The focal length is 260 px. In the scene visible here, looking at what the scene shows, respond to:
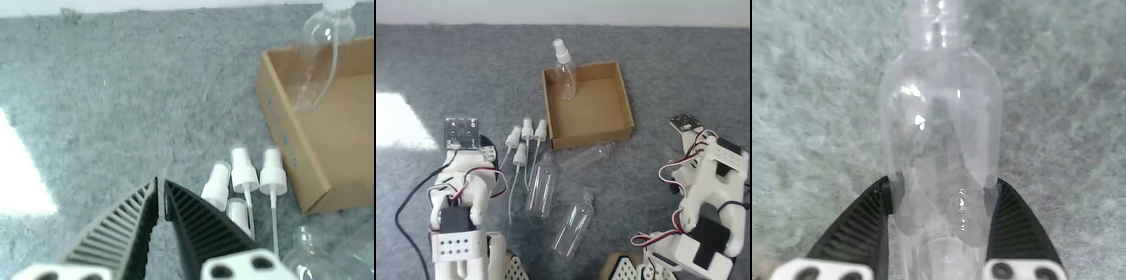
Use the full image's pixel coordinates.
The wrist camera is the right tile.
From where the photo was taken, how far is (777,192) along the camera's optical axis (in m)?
0.148

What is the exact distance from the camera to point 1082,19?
10.6cm

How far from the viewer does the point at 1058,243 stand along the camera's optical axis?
6.09 inches

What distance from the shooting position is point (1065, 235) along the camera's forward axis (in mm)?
152

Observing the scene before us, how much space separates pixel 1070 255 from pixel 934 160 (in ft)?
0.346

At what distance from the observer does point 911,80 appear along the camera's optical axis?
109mm

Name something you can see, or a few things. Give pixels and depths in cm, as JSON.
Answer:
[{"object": "topless bottle", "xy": [940, 134], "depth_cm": 11.8}]

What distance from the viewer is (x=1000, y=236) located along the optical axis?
0.093 meters

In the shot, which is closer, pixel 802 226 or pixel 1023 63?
pixel 1023 63

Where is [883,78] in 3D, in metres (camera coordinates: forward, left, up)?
(0.117, 0.027, 0.027)

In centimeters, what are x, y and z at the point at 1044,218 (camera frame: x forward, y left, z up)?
(14.8, -5.7, -4.4)

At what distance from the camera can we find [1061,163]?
13.3 cm

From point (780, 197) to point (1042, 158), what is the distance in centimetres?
14.5

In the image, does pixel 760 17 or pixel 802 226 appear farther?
pixel 802 226

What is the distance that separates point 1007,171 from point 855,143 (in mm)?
79

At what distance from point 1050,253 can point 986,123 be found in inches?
2.26

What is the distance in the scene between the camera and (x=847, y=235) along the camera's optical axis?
90 millimetres

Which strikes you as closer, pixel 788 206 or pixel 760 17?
pixel 760 17
